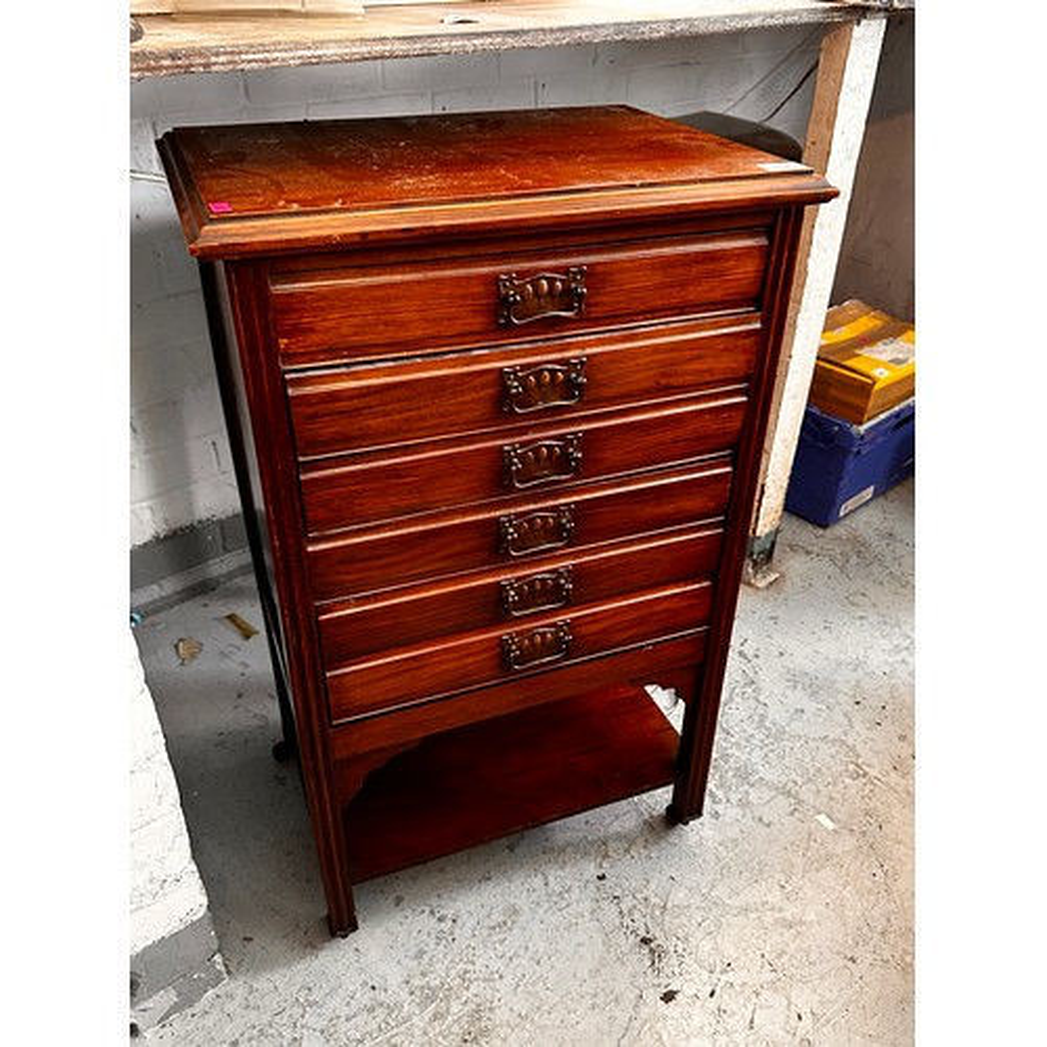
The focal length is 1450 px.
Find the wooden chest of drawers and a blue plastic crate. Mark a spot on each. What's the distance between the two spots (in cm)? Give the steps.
Wooden chest of drawers: pixel (493, 447), depth ≈ 163.2 cm
Blue plastic crate: pixel (849, 461), depth ≈ 259.2 cm
Difference across the image ≈ 61.6 cm
Depth difference = 259.2 - 163.2 = 96.0 cm
Distance = √(difference across the image² + depth difference²) = √(61.6² + 96.0²) = 114.1 cm
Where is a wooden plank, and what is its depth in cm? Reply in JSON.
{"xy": [815, 254], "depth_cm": 217.4}
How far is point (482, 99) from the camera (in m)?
2.29
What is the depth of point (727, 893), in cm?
198.3
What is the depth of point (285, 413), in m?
1.54
